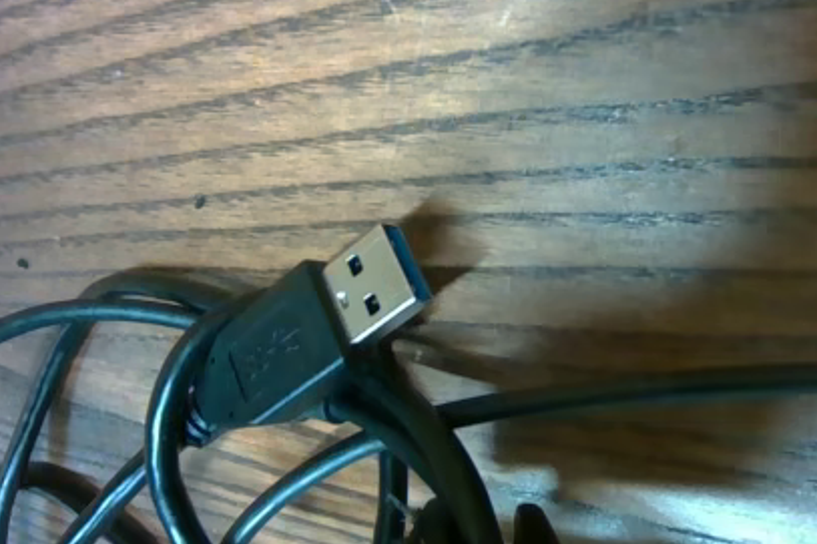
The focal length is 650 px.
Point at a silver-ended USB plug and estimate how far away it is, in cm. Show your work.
Location: (378, 288)
Edges: (353, 242), (396, 328)
Apparent span = √((396 - 353)² + (328 - 242)²) = 96 px
Actual span ≈ 1.3 cm
Depth = focal length × actual span / apparent span = 650 × 1.3 / 96 = 8.8 cm
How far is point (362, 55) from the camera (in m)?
0.094
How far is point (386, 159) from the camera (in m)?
0.098
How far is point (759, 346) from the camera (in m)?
0.087
